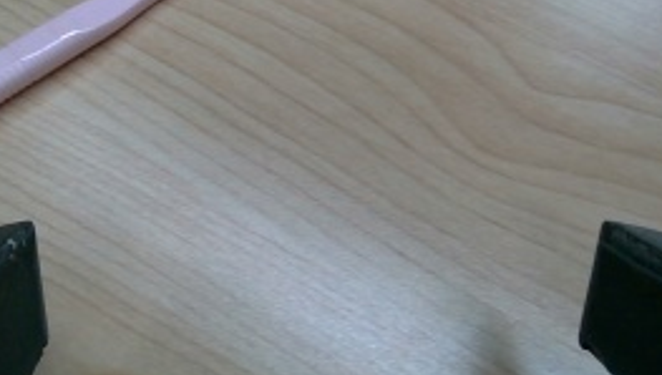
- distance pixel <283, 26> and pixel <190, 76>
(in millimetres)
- 30 millimetres
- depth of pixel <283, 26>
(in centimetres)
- 15.4 centimetres
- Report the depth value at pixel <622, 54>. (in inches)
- 6.2 inches
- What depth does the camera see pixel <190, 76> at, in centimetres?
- 14.4 centimetres
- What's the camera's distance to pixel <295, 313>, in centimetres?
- 11.7 centimetres
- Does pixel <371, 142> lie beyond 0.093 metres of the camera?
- Yes
